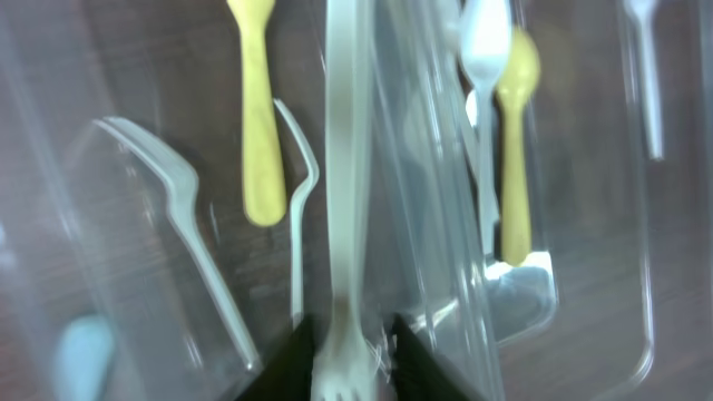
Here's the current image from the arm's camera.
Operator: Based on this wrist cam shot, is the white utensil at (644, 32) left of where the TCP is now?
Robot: nope
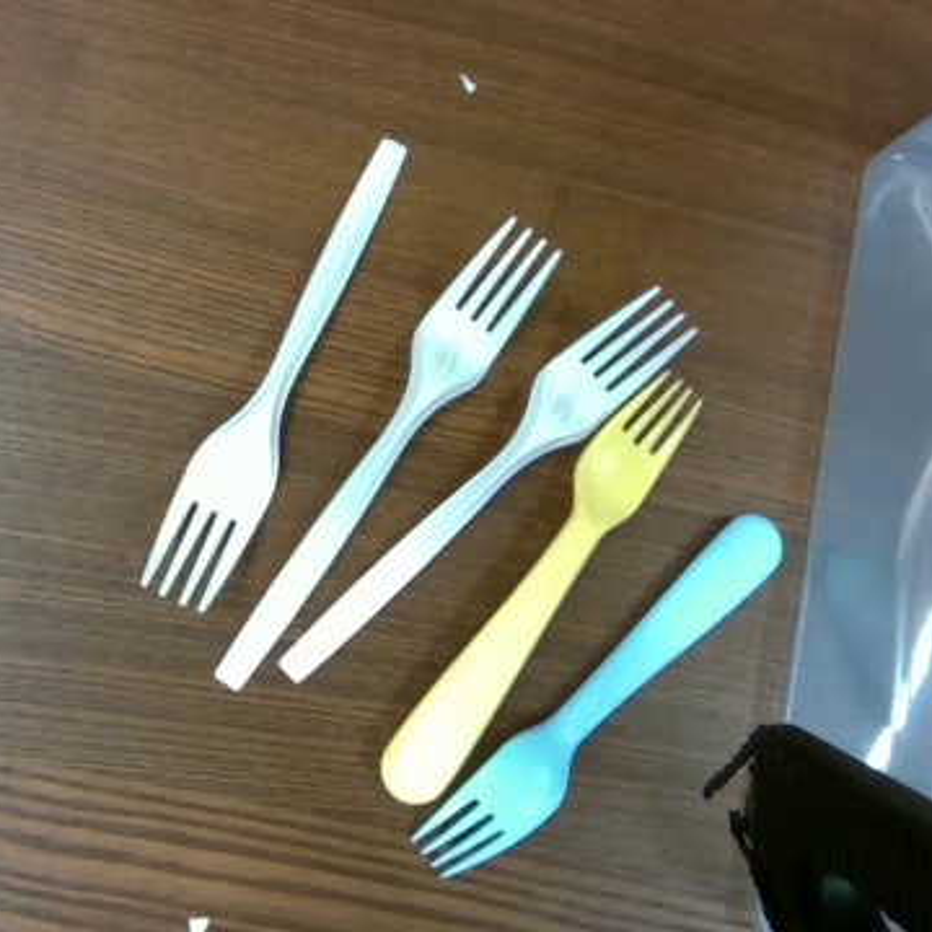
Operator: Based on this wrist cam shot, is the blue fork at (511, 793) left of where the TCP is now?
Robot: nope
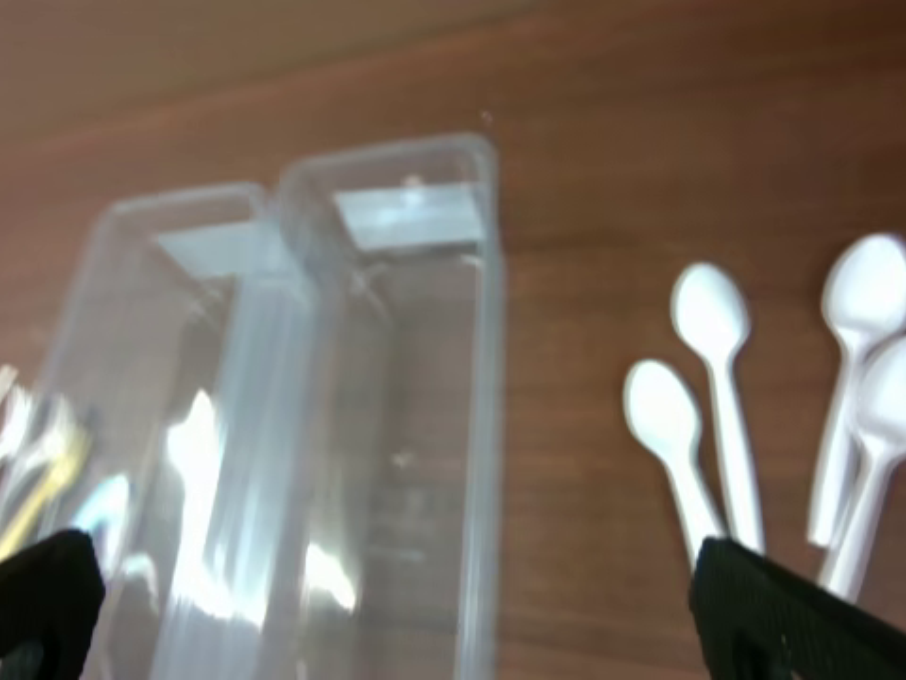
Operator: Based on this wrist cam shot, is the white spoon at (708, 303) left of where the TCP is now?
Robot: nope
